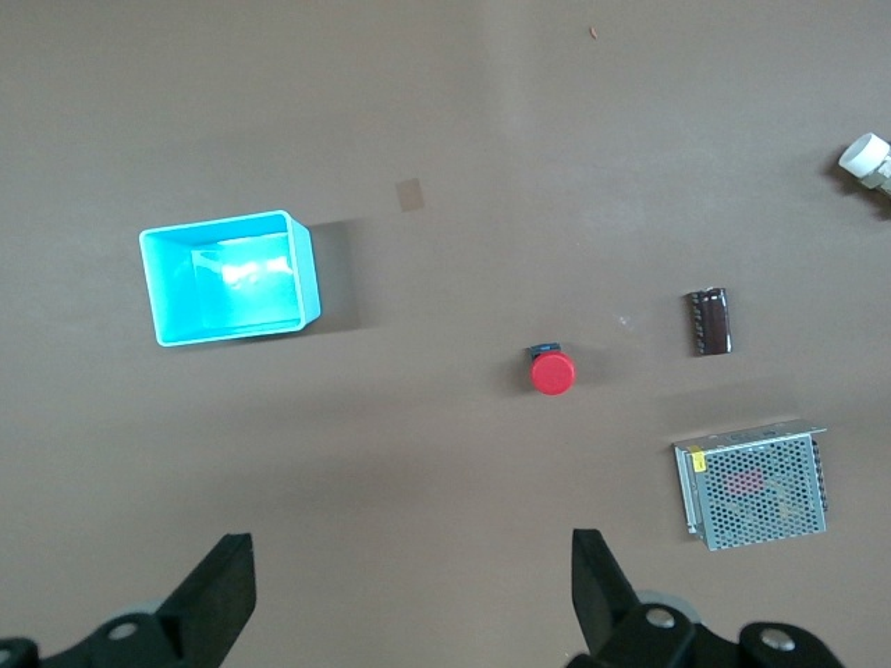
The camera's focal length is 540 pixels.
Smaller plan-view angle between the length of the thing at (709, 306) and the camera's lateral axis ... 83 degrees
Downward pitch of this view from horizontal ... 83 degrees
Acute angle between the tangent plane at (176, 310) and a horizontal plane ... 85 degrees
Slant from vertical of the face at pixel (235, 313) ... 89 degrees
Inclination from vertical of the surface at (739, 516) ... 88 degrees
